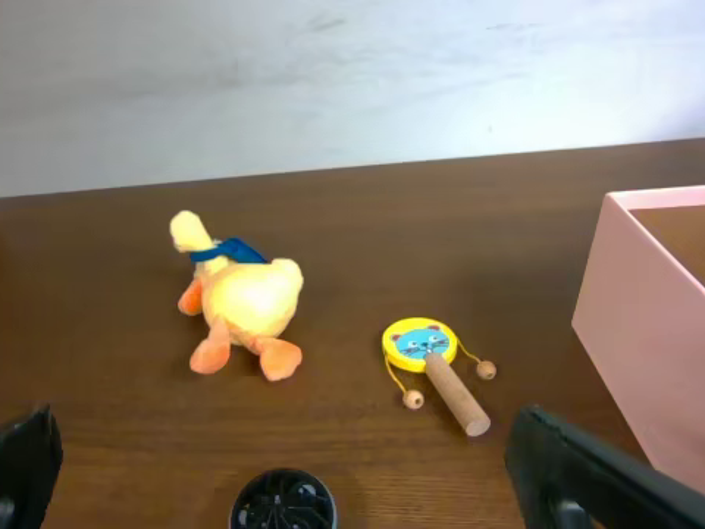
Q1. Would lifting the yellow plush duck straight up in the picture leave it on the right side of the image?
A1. No

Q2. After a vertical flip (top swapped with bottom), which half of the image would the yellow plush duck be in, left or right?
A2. Left

